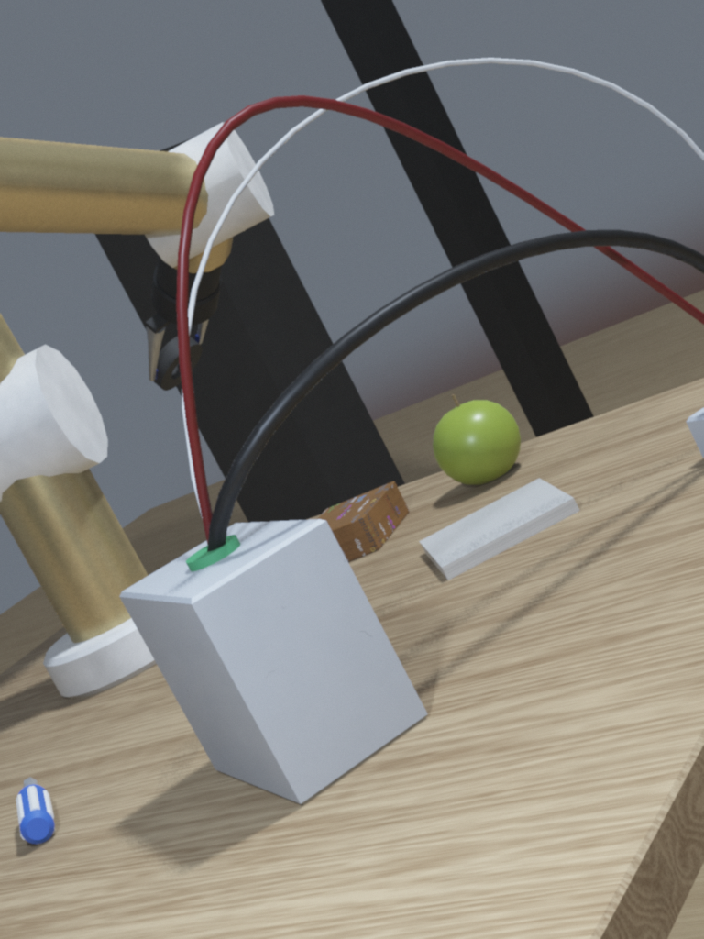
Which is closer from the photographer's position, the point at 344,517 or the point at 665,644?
the point at 665,644

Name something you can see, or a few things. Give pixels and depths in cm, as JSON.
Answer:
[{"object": "tile", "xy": [498, 527], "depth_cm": 95.7}]

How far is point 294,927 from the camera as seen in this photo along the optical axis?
0.58 meters

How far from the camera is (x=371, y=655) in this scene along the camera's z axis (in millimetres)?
710

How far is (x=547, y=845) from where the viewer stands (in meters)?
0.54

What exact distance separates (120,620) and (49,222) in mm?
336

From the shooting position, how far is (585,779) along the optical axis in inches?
22.64

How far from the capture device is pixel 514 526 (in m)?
0.94

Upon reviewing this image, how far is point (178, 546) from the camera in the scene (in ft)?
19.16

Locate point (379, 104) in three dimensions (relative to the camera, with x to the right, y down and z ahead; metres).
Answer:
(0.058, -0.785, 3.200)

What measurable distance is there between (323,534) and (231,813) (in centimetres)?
14.8

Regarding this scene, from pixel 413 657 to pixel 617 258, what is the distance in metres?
0.26

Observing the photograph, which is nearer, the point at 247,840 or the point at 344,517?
the point at 247,840

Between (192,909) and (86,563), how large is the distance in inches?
19.81

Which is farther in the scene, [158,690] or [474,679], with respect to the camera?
[158,690]

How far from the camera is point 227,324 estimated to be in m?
3.73

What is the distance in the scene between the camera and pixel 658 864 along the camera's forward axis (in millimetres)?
509

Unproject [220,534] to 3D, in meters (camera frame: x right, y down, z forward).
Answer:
(-0.064, 0.032, 0.726)
